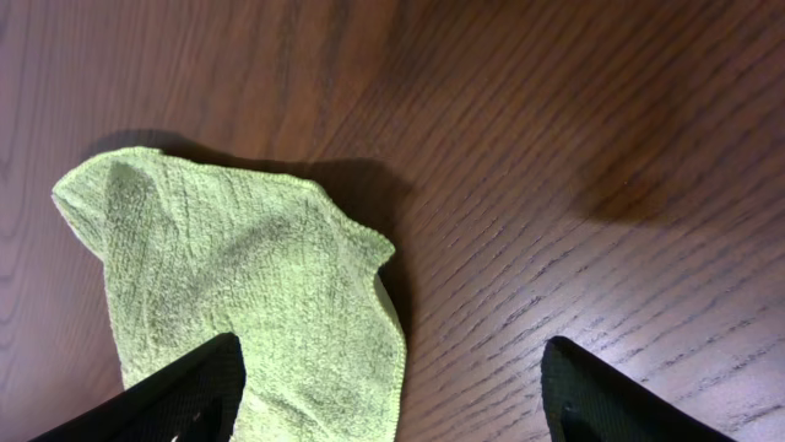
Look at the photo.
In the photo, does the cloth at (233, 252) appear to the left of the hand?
Yes
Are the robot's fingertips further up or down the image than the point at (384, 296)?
Down
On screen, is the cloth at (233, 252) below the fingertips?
No
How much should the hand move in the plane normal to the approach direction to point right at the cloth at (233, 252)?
Left by 7.7 centimeters, down by 2.5 centimeters
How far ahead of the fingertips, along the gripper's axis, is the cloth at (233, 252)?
9.9 centimeters
